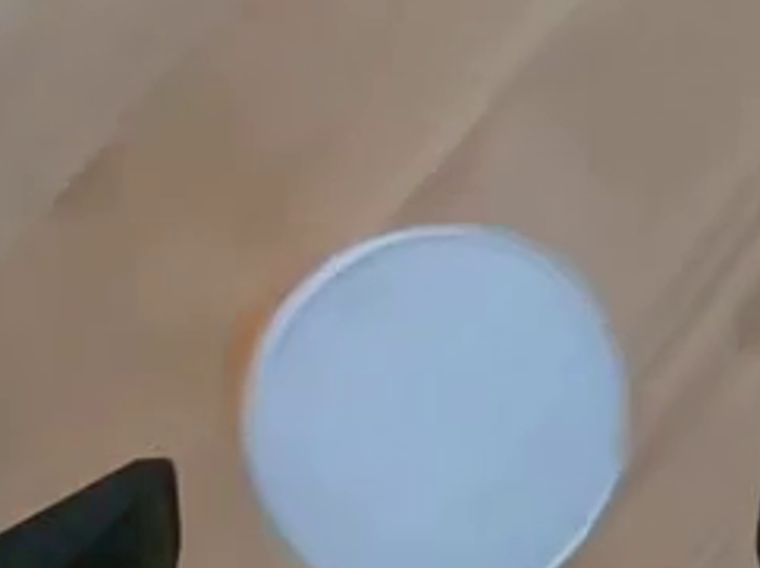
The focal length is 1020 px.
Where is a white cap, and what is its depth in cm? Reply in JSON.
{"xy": [431, 415], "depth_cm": 11.6}
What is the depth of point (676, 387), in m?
0.196
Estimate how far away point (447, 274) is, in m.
0.116
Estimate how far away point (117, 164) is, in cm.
17.0
